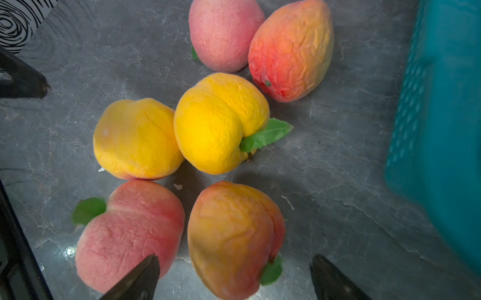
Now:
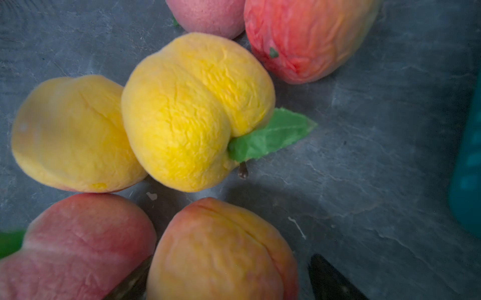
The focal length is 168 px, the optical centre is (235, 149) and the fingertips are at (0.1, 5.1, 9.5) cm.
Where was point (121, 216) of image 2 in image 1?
[165, 194]
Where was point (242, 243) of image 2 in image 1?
[246, 198]
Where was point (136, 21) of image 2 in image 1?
[161, 54]
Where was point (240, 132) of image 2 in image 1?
[248, 133]
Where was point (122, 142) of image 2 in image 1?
[168, 143]
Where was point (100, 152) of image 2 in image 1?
[155, 148]
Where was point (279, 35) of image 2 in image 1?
[270, 74]
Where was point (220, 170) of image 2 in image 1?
[235, 158]
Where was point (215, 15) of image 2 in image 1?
[228, 57]
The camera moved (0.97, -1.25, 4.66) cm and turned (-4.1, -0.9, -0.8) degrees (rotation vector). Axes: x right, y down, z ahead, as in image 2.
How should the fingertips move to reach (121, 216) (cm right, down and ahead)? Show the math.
Same point in image 1: (165, 194)
Lens distortion: small
Without the rotation = (165, 194) rotated by (4.1, 0.9, 0.8) degrees = (169, 180)
Parallax in x = 169 - 121 = 48 px
Pixels from centre = 169 - 235 = -66 px
Depth = (focal length * move right - pixels from centre * move ahead) / parallax = (168 * 0.97 - (-66) * 4.66) / 48 = (162.96 - (-307.56)) / 48 = 470.52 / 48 = 9.8 cm
Right of the camera ≈ -6.7 cm
Down from the camera ≈ 3.7 cm
From the fingertips = (right, down, depth) - fingertips = (-6.7, 3.7, 9.8) - (0.1, 5.1, 9.5) = (-6.8, -1.4, 0.3) cm
Would closing now pinch that exact spot? no
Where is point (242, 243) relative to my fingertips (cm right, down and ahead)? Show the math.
Same point in image 1: (246, 198)
Lens distortion: small
Without the rotation = (246, 198) rotated by (4.1, 0.9, 0.8) degrees = (248, 185)
Parallax in y = 185 - 243 = -58 px
Pixels from centre = 185 - 149 = 36 px
Depth = (focal length * move down - pixels from centre * move ahead) / parallax = (168 * (-1.25) - 36 * 4.66) / (-58) = (-210 - 167.76) / (-58) = -377.76 / (-58) = 6.5 cm
Right of the camera ≈ 0.3 cm
Down from the camera ≈ 3.4 cm
From the fingertips = (right, down, depth) - fingertips = (0.3, 3.4, 6.5) - (0.1, 5.1, 9.5) = (0.2, -1.7, -3.0) cm
Would closing now pinch that exact spot? no
